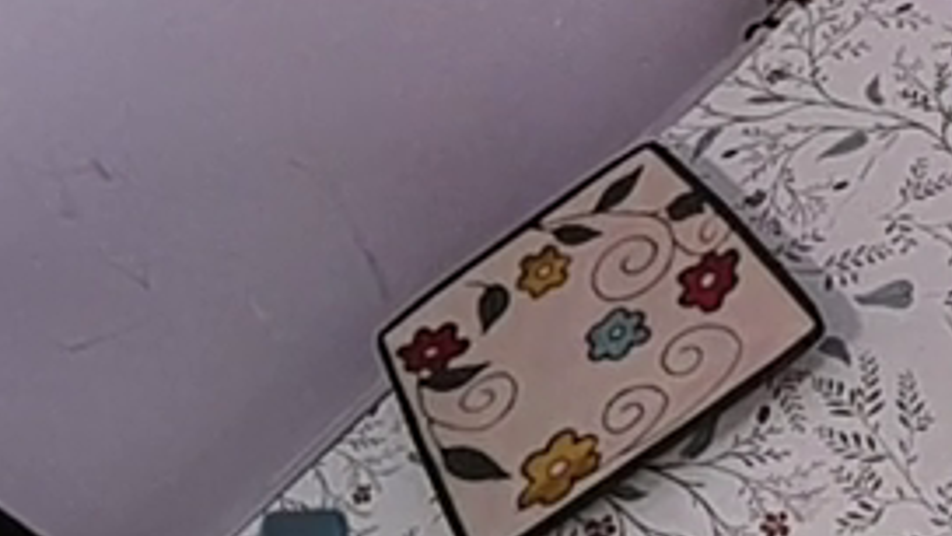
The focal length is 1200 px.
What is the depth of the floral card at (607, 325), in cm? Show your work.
True size ≈ 21.0 cm
Edge pixels: (422, 452), (743, 233)
Apparent size = √((743 - 422)² + (452 - 233)²) = 389 px
Distance from the camera = focal length · true size / apparent size = 1200 · 21.0 / 389 = 64.8 cm
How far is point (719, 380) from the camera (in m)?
0.558
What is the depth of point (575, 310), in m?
0.659
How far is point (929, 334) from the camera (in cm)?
51.3
